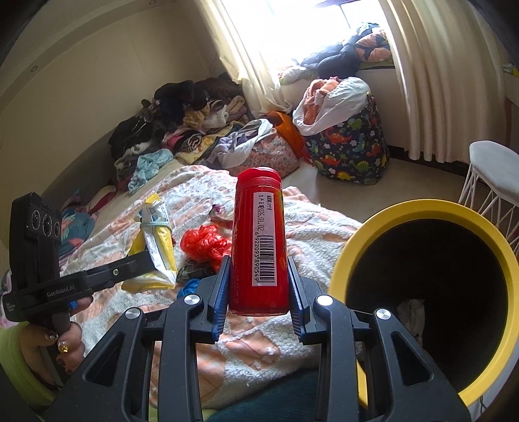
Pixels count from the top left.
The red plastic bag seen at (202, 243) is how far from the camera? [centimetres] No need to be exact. I'd say 30 centimetres.
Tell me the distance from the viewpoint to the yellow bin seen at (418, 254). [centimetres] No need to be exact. Roughly 22 centimetres.
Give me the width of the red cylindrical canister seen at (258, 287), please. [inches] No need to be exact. It's about 1 inch across.
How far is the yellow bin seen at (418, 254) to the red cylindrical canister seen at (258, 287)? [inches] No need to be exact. They're about 11 inches apart.
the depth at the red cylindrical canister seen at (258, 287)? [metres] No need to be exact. It's about 0.09 metres away.
